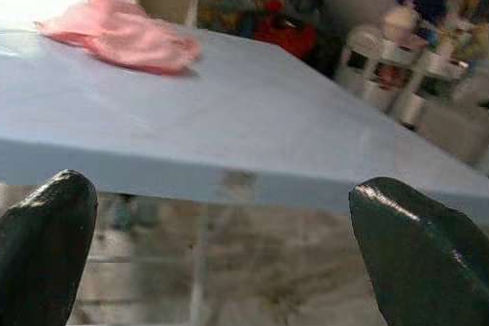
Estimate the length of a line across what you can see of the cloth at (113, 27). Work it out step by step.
Physical span ≈ 20.5 cm
Endpoints: (68, 8), (193, 61)
Span in the image = √((193 − 68)² + (61 − 8)²) = 136 px
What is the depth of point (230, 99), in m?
0.49
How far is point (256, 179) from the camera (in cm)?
33.7
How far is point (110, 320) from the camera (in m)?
1.06
